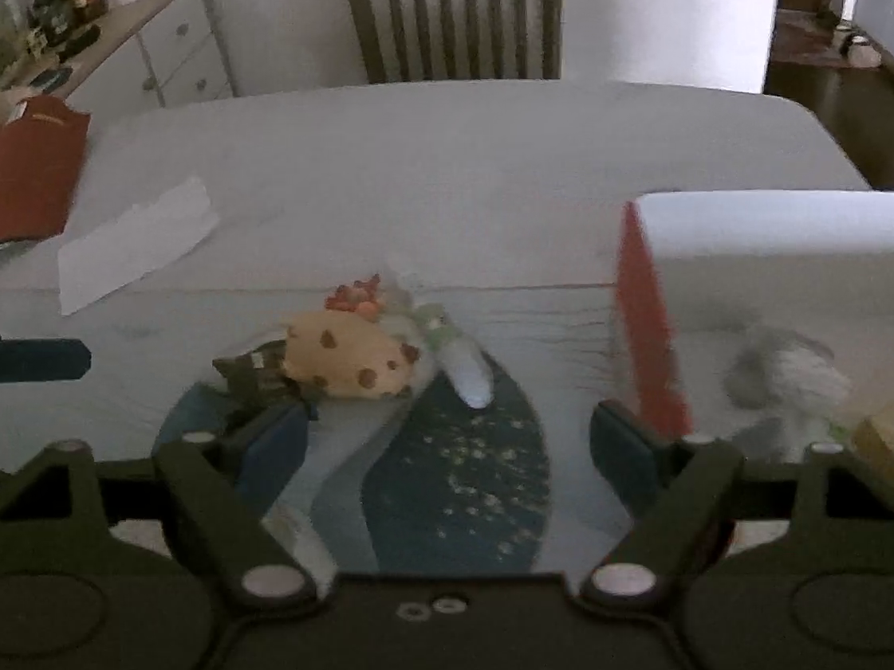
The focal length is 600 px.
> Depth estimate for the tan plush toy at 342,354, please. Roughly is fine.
0.32 m
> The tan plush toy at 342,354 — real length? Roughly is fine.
0.07 m
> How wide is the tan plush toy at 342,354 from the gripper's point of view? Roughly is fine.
0.05 m
